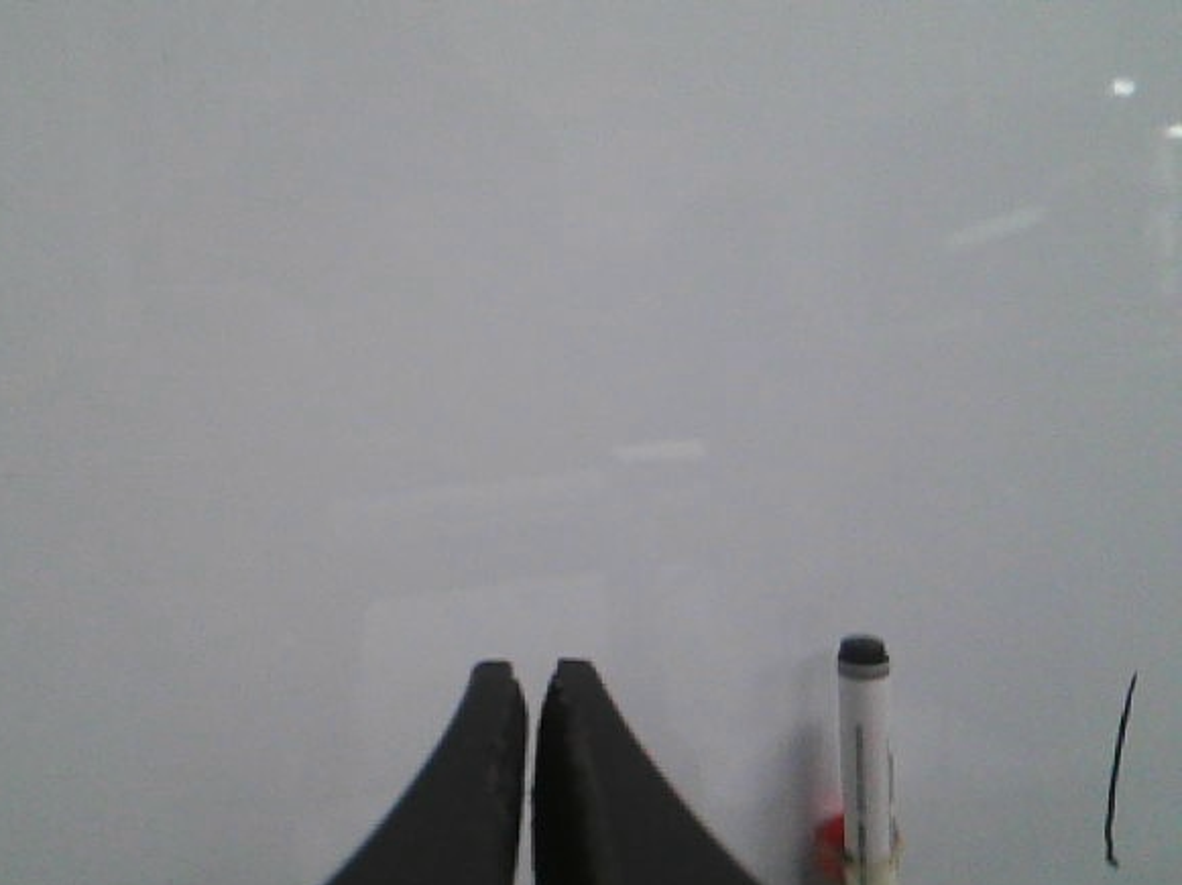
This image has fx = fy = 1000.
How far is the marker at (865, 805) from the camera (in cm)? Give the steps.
True size ≈ 1.5 cm
Edge pixels: (843, 806), (896, 804)
Apparent size = sqrt((896 - 843)^2 + (806 - 804)^2) = 53 px
Distance from the camera = focal length * true size / apparent size = 1000 * 1.5 / 53 = 28.3 cm
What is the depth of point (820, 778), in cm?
32.4
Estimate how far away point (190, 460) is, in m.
0.255
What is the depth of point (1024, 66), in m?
0.324
